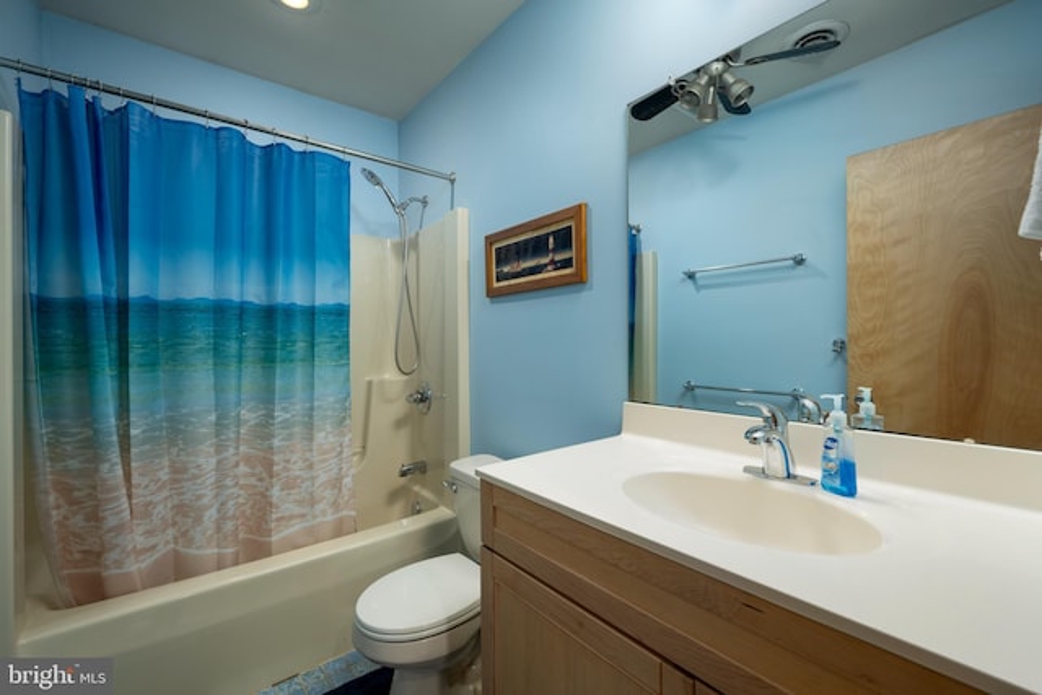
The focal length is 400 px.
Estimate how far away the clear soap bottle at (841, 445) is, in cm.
79.4
